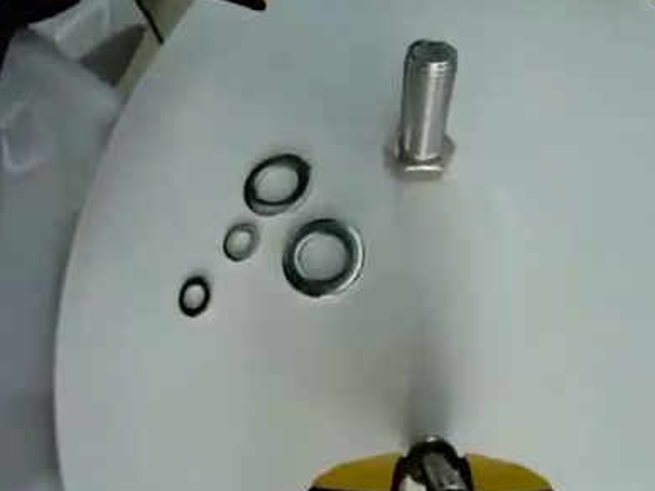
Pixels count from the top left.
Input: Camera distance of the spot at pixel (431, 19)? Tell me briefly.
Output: Roughly 22.8 cm from the viewpoint.
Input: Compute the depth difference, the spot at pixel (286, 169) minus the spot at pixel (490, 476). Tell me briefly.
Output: The gap is 10.7 cm.
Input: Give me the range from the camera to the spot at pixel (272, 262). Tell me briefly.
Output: Around 16.1 cm.
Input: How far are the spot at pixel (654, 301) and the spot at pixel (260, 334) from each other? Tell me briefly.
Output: It comes to 18.9 cm.
